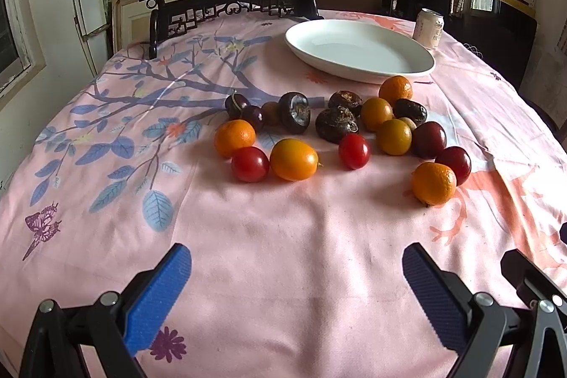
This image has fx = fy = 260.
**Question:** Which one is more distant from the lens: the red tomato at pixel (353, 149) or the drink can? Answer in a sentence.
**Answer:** The drink can is farther.

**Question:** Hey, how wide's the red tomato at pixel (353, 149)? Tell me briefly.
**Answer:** Looks like 2.8 cm.

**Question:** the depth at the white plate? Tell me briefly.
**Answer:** 42.1 cm or so.

